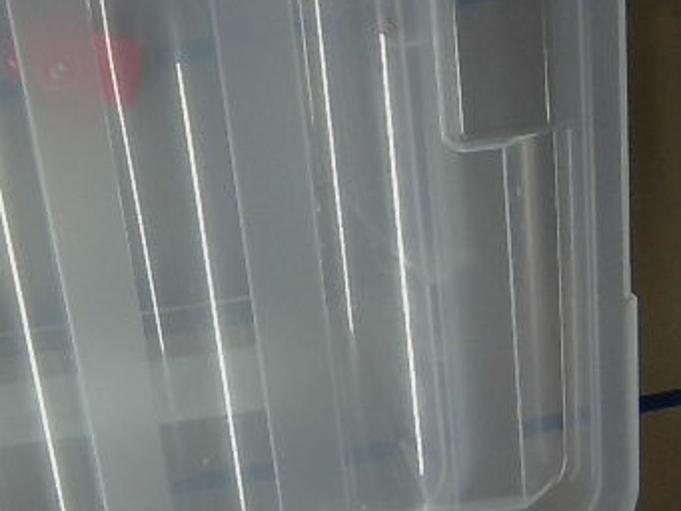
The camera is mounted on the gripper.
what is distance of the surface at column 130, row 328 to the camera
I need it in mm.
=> Maybe 347 millimeters.
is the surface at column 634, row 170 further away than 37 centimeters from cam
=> yes
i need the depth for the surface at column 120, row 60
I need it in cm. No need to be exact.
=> It's about 32 centimeters away.
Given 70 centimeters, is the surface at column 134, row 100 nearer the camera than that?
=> yes
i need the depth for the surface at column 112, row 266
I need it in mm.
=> It's roughly 338 millimeters from the lens.
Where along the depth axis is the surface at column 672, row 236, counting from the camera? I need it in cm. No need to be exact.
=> About 51 centimeters.
